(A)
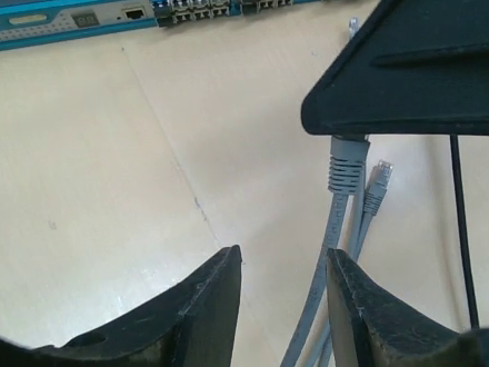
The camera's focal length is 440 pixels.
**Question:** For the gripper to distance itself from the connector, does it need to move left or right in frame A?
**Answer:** left

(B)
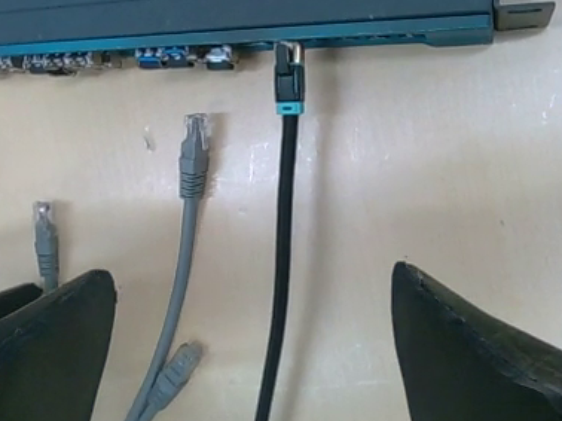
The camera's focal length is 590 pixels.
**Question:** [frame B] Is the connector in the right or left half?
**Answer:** left

